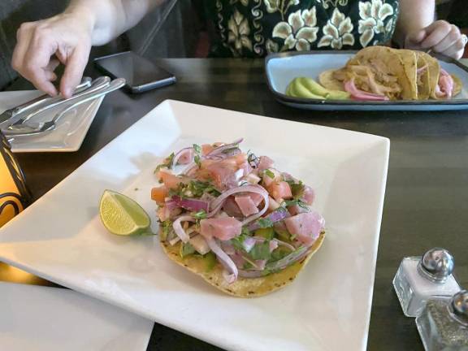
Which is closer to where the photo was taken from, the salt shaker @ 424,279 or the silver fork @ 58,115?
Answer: The nearer one is the salt shaker.
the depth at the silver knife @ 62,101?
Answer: About 772 millimeters from the camera.
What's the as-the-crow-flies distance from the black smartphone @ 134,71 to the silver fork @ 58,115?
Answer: ~179 millimeters
